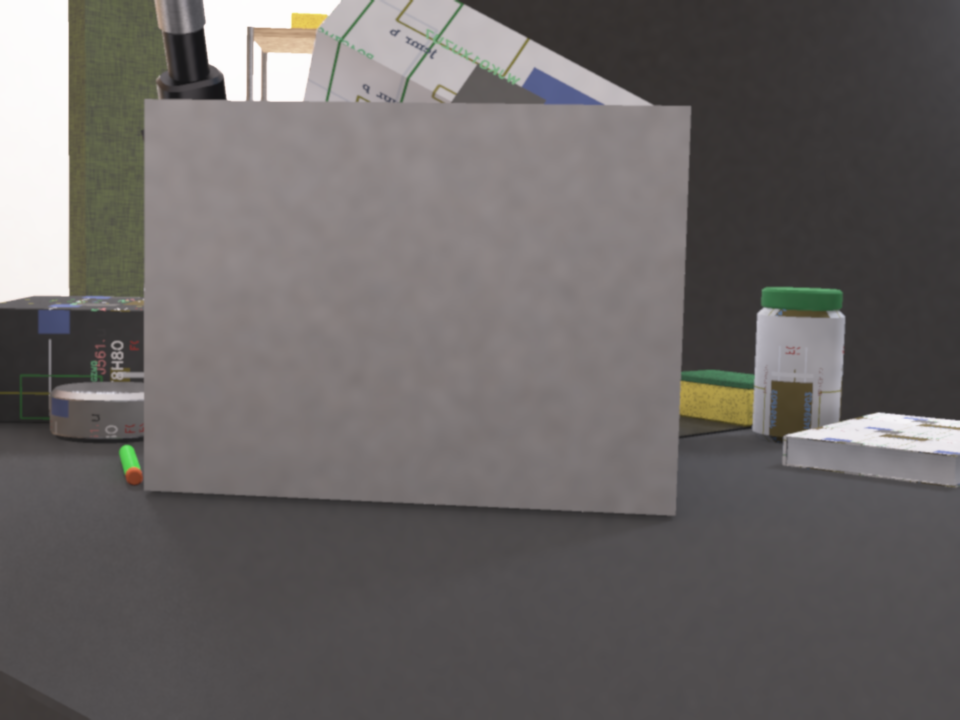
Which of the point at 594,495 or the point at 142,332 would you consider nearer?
the point at 594,495

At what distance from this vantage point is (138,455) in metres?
0.90

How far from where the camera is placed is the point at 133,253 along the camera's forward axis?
2.34 metres

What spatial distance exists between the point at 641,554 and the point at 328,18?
0.35 metres

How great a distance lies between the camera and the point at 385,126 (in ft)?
2.40

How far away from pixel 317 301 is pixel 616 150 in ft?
0.60

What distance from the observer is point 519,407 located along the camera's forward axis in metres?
0.74

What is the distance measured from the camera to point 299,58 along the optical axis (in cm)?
384.9

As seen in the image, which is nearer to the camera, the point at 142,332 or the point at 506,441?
the point at 506,441

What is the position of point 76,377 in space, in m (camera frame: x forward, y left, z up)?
(1.019, 0.305, -0.013)

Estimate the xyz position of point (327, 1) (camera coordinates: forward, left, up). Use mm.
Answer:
(3838, 435, 1022)

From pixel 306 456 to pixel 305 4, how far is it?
328.6 cm

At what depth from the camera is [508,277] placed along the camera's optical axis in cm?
73.2

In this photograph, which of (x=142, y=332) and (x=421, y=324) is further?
(x=142, y=332)

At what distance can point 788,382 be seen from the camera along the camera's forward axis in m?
1.01

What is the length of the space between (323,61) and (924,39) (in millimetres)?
813

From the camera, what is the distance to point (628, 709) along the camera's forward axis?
0.43 m

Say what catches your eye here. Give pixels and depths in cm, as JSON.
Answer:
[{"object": "pen", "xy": [130, 465], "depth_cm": 80.6}, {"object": "can", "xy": [98, 412], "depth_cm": 93.8}]
